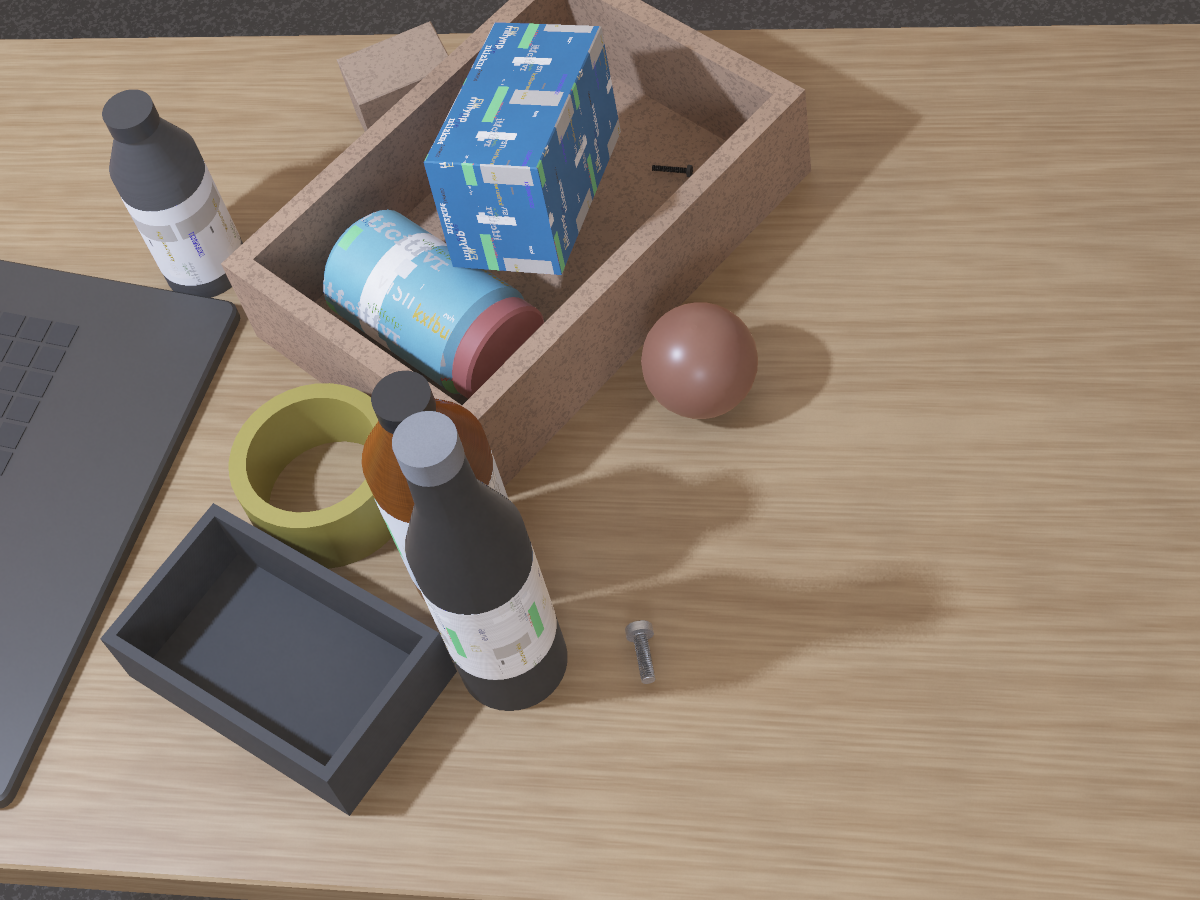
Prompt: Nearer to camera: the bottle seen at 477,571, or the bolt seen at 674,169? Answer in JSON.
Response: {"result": "bottle"}

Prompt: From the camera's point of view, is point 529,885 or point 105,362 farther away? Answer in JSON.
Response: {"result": "point 105,362"}

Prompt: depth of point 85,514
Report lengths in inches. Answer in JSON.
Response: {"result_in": 45.7}

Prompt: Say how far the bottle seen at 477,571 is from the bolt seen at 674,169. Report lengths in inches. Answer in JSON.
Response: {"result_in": 15.4}

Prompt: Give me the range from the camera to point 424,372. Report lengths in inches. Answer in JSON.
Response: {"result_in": 45.4}

